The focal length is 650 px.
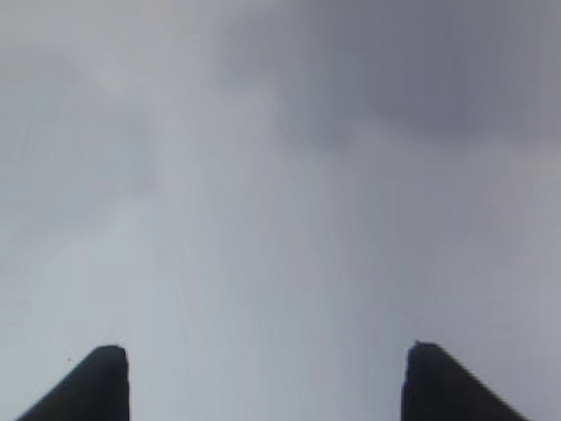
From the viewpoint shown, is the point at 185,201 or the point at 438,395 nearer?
the point at 438,395

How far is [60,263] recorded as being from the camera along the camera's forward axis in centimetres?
22.7

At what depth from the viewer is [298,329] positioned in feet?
0.78

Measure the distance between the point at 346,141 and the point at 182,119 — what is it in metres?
0.06

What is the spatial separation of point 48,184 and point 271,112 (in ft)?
0.27

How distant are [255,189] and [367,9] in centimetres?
7.3

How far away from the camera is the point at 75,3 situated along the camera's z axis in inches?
8.54

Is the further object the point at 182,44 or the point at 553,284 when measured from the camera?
the point at 553,284

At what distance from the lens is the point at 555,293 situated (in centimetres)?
24.6

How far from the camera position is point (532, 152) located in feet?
0.78

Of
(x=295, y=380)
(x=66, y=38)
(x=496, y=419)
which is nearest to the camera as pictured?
(x=496, y=419)

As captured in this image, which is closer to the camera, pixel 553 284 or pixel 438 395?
pixel 438 395

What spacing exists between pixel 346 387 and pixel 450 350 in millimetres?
41

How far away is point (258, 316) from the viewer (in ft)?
0.78

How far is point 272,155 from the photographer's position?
0.754 feet

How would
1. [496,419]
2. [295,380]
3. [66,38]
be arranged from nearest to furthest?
[496,419], [66,38], [295,380]

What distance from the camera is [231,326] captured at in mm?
236

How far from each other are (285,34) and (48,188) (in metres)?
0.10

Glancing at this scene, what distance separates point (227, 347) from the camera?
237mm

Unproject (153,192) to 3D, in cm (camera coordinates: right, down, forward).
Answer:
(-4.5, -0.7, 22.7)

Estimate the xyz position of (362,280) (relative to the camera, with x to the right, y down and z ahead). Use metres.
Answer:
(0.030, 0.026, 0.239)

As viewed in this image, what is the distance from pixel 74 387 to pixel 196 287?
135mm

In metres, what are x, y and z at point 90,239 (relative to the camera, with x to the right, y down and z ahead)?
(-0.067, 0.010, 0.227)
